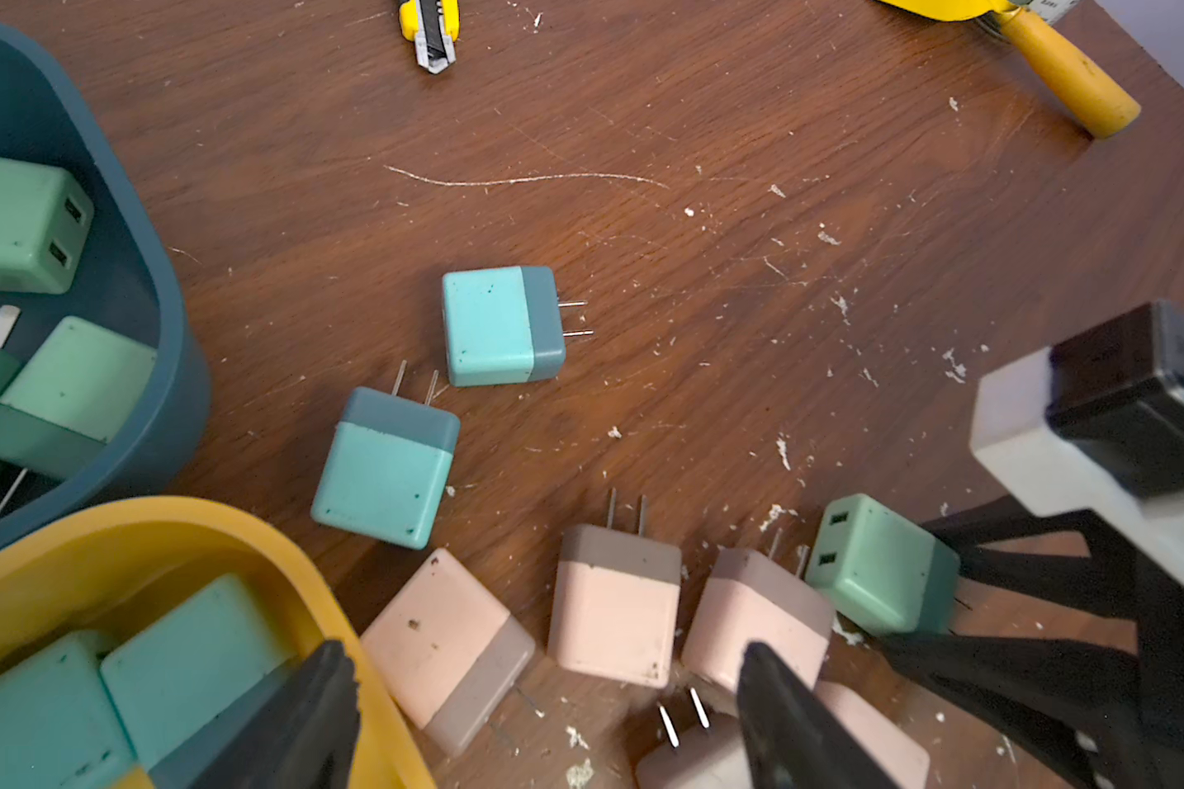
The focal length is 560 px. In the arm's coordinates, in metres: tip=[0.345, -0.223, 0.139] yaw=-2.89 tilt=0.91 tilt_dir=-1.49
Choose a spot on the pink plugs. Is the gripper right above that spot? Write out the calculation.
Pink plugs: pixel (614, 604)
Where the gripper would land: (478, 628)
Error right in the picture ≈ 0.046 m
Error up in the picture ≈ 0.007 m
Picture right, in the arm's axes = (cos(yaw), sin(yaw)) = (cos(-2.89), sin(-2.89)) = (-0.969, -0.249)
Picture up, in the arm's axes = (-sin(yaw), cos(yaw)) = (0.249, -0.969)
Move = error right · picture right + error up · picture up = 0.046 · (-0.969, -0.249) + 0.007 · (0.249, -0.969) = (-0.043, -0.018) m
Goal = tip + move = (0.345, -0.223) + (-0.043, -0.018) = (0.302, -0.241) m
Distance to move = √((-0.043)² + (-0.018)²) = 0.047 m
Lined up (within 0.02 m)? 0.047 ≥ 0.02, so no
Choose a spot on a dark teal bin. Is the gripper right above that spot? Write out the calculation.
Dark teal bin: pixel (2, 57)
Where the gripper would land: (478, 628)
Error right in the picture ≈ -0.161 m
Error up in the picture ≈ 0.157 m
Picture right, in the arm's axes = (cos(yaw), sin(yaw)) = (cos(-2.89), sin(-2.89)) = (-0.969, -0.249)
Picture up, in the arm's axes = (-sin(yaw), cos(yaw)) = (0.249, -0.969)
Move = error right · picture right + error up · picture up = -0.161 · (-0.969, -0.249) + 0.157 · (0.249, -0.969) = (0.195, -0.112) m
Goal = tip + move = (0.345, -0.223) + (0.195, -0.112) = (0.540, -0.335) m
Distance to move = √(0.195² + (-0.112)²) = 0.225 m
Lined up (within 0.02 m)? 0.225 ≥ 0.02, so no
